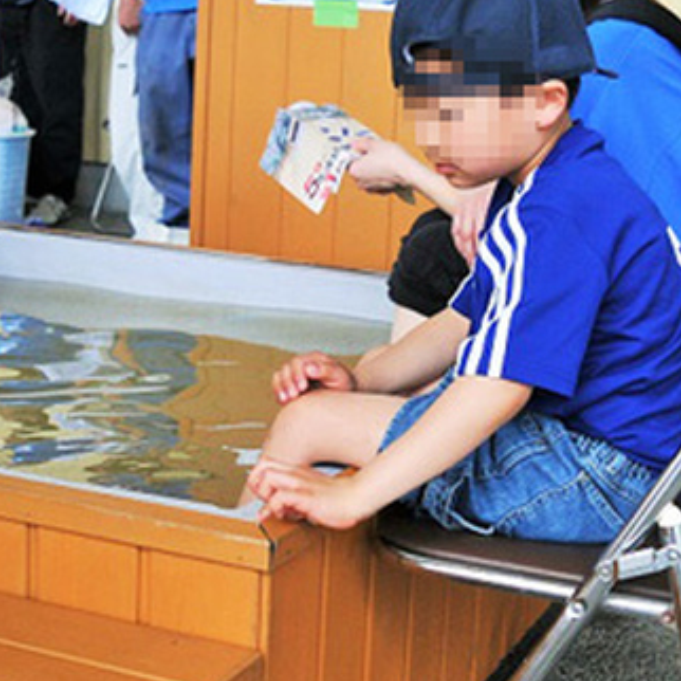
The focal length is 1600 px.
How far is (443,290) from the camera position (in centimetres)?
243

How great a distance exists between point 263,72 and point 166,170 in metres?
1.05

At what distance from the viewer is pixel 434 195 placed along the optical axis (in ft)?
7.74

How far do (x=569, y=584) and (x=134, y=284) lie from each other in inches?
79.6

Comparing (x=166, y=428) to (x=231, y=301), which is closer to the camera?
(x=166, y=428)

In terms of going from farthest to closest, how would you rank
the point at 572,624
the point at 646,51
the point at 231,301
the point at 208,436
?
1. the point at 231,301
2. the point at 208,436
3. the point at 646,51
4. the point at 572,624

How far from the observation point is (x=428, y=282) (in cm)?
245

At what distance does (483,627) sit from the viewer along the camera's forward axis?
225cm

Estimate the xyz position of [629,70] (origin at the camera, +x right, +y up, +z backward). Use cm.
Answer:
(36, 34, -201)

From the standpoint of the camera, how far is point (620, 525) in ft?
5.56

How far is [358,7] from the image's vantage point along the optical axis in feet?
12.2

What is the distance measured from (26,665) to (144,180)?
4.24 metres

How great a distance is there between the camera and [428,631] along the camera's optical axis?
2.01 metres

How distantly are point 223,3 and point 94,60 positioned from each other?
2.94 metres

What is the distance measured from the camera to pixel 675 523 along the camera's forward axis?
4.90 ft

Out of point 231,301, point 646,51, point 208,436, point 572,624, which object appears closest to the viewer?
point 572,624

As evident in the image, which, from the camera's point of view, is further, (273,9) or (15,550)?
(273,9)

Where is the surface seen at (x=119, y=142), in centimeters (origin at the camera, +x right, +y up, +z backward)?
(-85, 76, -609)

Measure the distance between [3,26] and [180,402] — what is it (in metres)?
3.93

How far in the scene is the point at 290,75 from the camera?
382cm

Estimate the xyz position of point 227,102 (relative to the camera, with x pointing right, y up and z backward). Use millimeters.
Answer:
(-277, 583, -3904)

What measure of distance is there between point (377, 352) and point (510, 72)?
622mm

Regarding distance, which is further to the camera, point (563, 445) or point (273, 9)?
point (273, 9)
